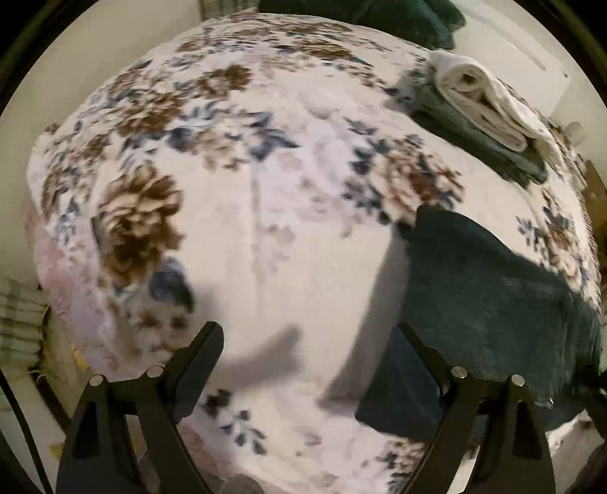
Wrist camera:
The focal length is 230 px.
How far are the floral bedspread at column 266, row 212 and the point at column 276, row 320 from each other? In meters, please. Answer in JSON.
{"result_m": 0.105}
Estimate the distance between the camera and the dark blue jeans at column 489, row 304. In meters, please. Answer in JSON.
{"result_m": 0.182}
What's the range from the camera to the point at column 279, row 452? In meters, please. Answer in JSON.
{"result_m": 0.167}
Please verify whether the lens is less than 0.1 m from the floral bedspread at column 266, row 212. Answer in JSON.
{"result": false}
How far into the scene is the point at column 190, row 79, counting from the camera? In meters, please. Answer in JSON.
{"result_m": 0.321}
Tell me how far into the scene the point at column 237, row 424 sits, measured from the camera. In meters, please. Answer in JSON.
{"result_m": 0.174}
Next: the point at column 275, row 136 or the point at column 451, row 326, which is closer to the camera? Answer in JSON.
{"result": "point at column 451, row 326"}
